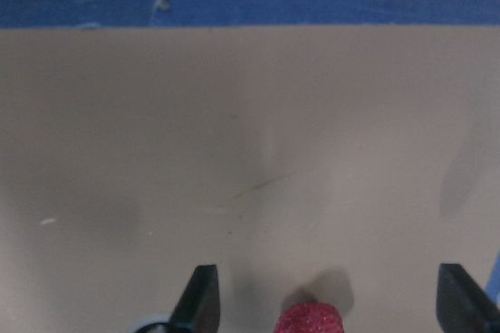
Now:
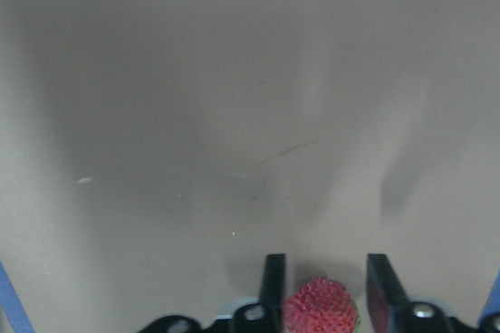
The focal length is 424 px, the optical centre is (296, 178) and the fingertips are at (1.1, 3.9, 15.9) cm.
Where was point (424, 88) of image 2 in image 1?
[403, 119]
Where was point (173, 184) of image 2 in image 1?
[144, 221]
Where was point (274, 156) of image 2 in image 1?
[250, 191]
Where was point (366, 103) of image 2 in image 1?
[344, 135]
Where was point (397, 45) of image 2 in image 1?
[374, 77]
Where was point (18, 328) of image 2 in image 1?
out of view
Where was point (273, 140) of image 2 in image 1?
[248, 174]
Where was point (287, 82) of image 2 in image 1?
[261, 116]
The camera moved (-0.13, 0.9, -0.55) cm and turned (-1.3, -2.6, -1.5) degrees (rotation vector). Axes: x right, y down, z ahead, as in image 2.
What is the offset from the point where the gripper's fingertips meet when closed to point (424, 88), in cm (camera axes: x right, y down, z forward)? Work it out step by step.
Match in image 1: (403, 119)
Lens distortion: small
Corrected for the turn = (403, 119) rotated by (1.3, 2.6, 1.5) degrees = (426, 111)
Parallax in y = 111 - 88 = 23 px
Pixels from centre = 111 - 178 = -67 px
Depth = (focal length * move down - pixels from centre * move ahead) / parallax = (424 * 0.9 - (-67) * (-0.55)) / 23 = (381.6 - 36.85) / 23 = 344.75 / 23 = 15.0 cm
Right of the camera = (x - centre x) * depth / focal length = (424 - 296) * 15.0 / 424 = 4.5 cm
Down from the camera = (y - centre y) * depth / focal length = (88 - 178) * 15.0 / 424 = -3.2 cm
From the fingertips = (right, down, depth) - fingertips = (4.5, -3.2, 15.0) - (1.1, 3.9, 15.9) = (3.4, -7.1, -0.9) cm
Would the fingertips close on that exact spot? no
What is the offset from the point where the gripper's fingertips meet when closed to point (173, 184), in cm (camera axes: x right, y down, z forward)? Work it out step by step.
Match in image 1: (144, 221)
Lens distortion: small
Corrected for the turn = (144, 221) rotated by (1.3, 2.6, 1.5) degrees = (165, 207)
Parallax in y = 207 - 184 = 23 px
Pixels from centre = 207 - 178 = 29 px
Depth = (focal length * move down - pixels from centre * move ahead) / parallax = (424 * 0.9 - 29 * (-0.55)) / 23 = (381.6 - (-15.95)) / 23 = 397.55 / 23 = 17.3 cm
Right of the camera = (x - centre x) * depth / focal length = (173 - 296) * 17.3 / 424 = -5.0 cm
Down from the camera = (y - centre y) * depth / focal length = (184 - 178) * 17.3 / 424 = 0.2 cm
From the fingertips = (right, down, depth) - fingertips = (-5.0, 0.2, 17.3) - (1.1, 3.9, 15.9) = (-6.1, -3.7, 1.4) cm
Would the fingertips close on that exact spot? no
